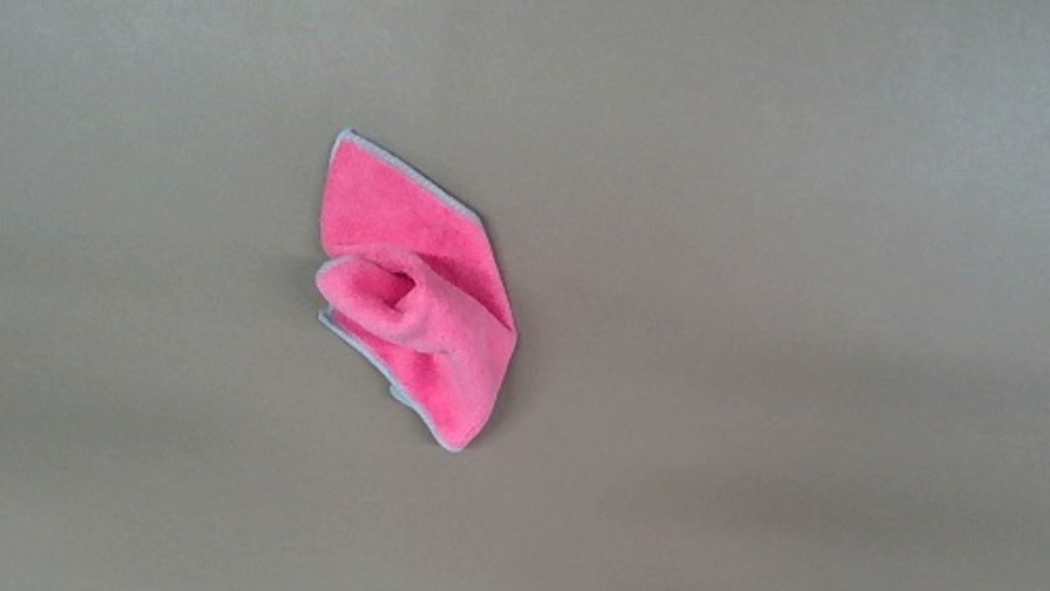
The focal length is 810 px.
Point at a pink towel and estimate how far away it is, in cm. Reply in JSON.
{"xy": [413, 288], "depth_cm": 45.8}
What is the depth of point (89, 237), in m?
0.519
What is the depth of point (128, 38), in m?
0.483
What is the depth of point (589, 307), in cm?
54.5
